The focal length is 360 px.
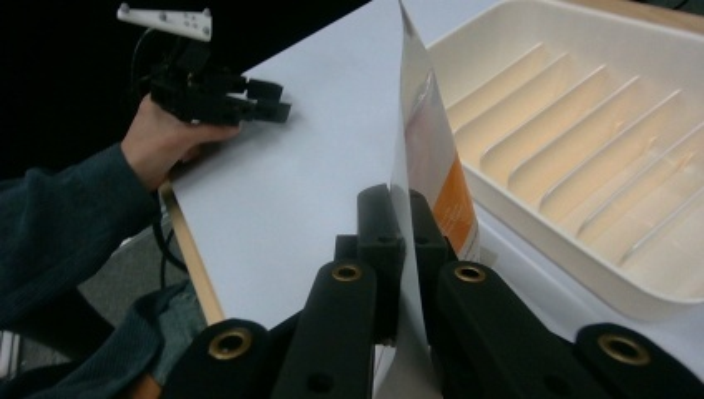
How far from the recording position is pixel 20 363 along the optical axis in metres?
1.09

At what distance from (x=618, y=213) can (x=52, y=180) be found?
0.48m

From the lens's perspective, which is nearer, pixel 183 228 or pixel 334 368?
pixel 334 368

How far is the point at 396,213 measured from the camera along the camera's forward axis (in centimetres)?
9.6

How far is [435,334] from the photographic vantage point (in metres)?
0.08

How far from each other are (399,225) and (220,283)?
26.2cm

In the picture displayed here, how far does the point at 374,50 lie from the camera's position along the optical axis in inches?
18.88

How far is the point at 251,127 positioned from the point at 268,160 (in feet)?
0.23

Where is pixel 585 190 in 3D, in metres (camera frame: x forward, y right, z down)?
(0.263, 0.172, -0.006)

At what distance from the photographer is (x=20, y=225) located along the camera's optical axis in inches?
12.64

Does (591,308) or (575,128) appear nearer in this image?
(591,308)

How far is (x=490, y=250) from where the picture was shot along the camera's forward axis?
0.27 m

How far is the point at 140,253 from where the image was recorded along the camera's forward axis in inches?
52.25

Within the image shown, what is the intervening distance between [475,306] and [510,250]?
0.732 ft

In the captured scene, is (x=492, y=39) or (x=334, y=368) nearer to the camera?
(x=334, y=368)

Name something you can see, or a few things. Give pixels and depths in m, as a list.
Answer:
- ribbed tray (580, 125): 0.252 m

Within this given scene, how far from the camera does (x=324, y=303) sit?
0.06 m

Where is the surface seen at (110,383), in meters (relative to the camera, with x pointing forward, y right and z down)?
(0.315, -0.212, 0.162)
